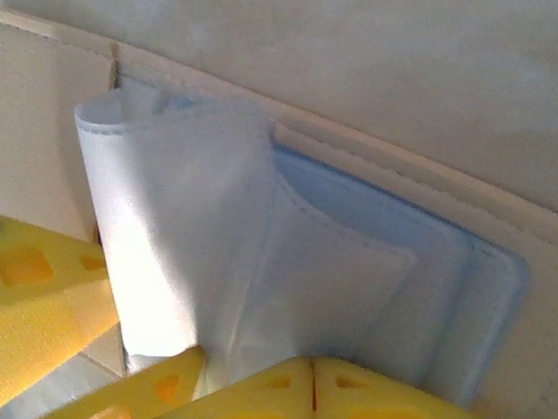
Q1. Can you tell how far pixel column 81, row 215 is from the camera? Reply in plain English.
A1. 14.4 centimetres, roughly.

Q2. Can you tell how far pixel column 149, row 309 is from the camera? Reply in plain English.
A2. 11.1 centimetres, roughly.

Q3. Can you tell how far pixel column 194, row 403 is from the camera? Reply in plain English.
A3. 7.4 centimetres, roughly.

